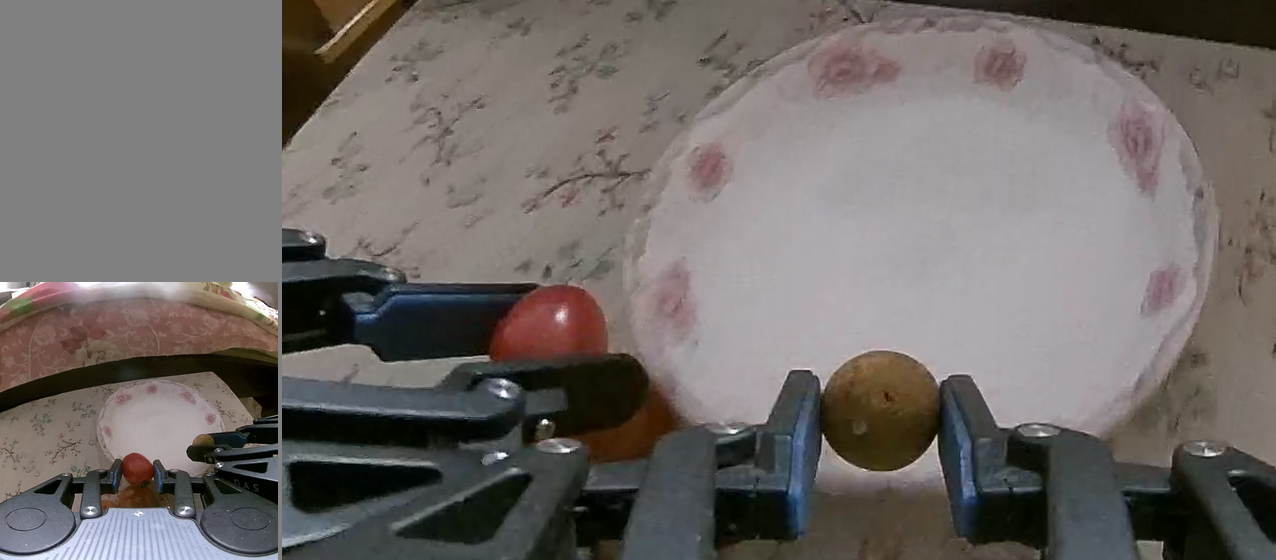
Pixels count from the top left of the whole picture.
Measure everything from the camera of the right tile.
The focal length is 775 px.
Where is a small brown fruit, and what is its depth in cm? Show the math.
Location: (879, 411)
Endpoints: (879, 350), (879, 472)
Size in the image = 472 - 350 = 122 px
True size ≈ 2.3 cm
Depth = focal length × true size / size in the image = 775 × 2.3 / 122 = 14.6 cm
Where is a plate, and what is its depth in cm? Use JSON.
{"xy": [921, 220], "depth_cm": 26.5}
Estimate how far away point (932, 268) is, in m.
0.25
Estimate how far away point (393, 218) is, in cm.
31.4
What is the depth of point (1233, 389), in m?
0.21
